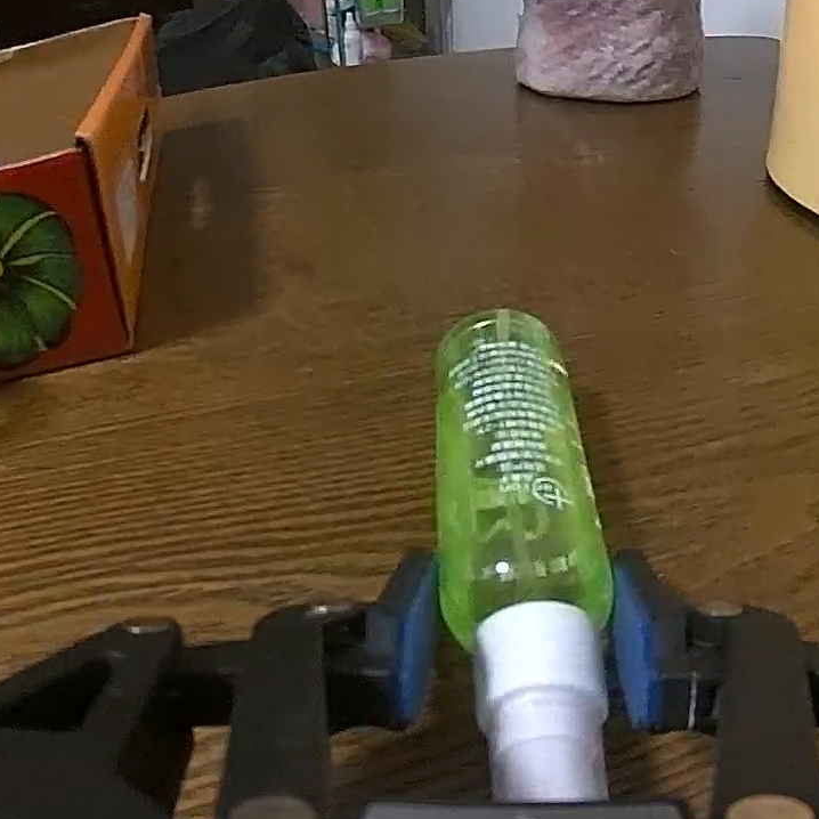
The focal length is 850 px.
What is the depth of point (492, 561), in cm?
12.4
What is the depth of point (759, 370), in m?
0.240
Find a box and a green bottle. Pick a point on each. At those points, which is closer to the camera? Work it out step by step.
Box: pixel (6, 269), depth ≈ 21.5 cm
Green bottle: pixel (525, 568), depth ≈ 12.3 cm
Comparison: 12.3 < 21.5
Closer to the camera: green bottle
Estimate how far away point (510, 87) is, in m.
0.471
